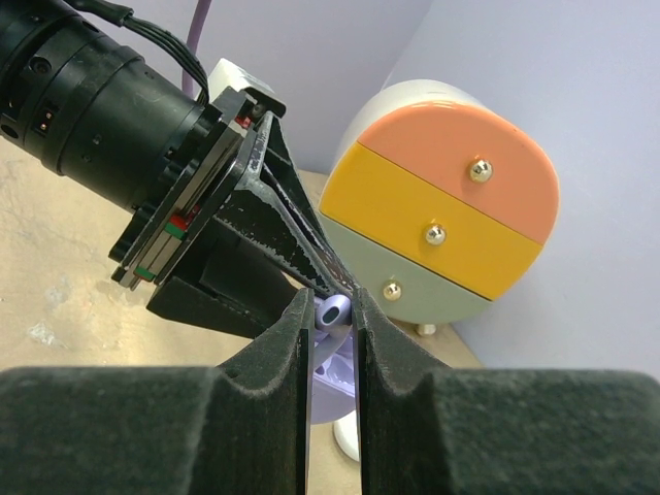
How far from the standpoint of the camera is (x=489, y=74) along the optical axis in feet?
1.87

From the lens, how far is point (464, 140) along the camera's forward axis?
0.36 m

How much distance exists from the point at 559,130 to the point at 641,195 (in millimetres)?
124

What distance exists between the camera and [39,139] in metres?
0.15

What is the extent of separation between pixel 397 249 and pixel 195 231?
0.977 feet

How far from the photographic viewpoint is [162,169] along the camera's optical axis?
0.506ft

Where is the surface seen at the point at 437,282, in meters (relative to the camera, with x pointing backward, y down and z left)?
(-0.434, 0.031, -0.108)

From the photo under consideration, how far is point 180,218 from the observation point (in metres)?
0.15

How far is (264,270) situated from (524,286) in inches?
17.16

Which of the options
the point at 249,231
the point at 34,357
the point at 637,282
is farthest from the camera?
the point at 637,282

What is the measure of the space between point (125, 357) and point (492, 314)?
44.7 cm

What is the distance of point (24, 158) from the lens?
0.41 meters

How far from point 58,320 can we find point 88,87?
0.726ft

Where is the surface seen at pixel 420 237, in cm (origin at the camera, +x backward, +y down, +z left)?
(-41.0, -1.6, -8.4)

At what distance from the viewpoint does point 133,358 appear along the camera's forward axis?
0.30m

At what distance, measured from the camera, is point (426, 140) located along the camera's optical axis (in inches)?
14.38

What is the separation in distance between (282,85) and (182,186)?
1.829ft

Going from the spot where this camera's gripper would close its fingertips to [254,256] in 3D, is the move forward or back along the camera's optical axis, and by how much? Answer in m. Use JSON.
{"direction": "forward", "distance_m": 0.037}

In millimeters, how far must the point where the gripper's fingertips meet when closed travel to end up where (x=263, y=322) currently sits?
37

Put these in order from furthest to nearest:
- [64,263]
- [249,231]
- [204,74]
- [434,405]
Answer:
[64,263] → [204,74] → [249,231] → [434,405]

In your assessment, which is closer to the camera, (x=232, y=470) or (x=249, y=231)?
(x=232, y=470)

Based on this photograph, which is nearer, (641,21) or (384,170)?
(384,170)

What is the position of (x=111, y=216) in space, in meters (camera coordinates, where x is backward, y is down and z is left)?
(-0.403, -0.037, 0.226)

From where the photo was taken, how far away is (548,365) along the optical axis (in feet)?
1.61

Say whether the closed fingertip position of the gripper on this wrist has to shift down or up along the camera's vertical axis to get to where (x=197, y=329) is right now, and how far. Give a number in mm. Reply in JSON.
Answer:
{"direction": "down", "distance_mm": 50}

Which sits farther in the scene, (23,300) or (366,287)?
(366,287)

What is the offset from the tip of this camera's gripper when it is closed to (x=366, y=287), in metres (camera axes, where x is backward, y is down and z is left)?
(-0.292, 0.021, -0.033)
